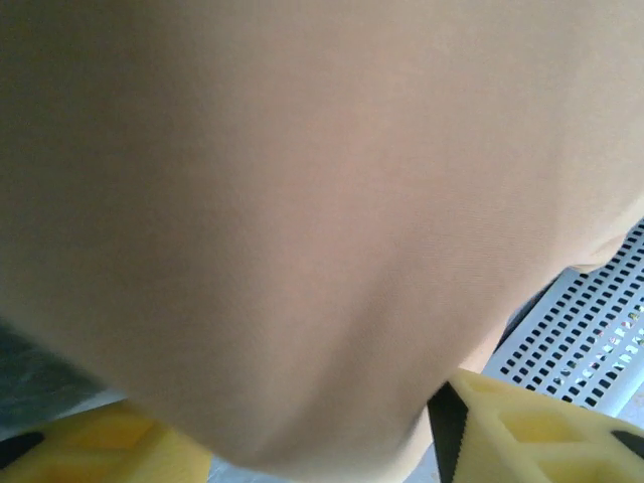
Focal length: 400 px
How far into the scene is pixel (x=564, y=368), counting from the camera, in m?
About 0.398 m from the camera.
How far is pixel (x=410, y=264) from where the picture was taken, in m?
It's about 0.083 m away.
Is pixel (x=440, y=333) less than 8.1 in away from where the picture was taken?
yes
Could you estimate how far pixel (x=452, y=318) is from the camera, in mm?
About 91 mm.
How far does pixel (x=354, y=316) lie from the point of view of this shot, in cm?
Around 8.0 cm.
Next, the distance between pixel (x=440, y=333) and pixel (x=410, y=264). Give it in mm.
About 20 mm.
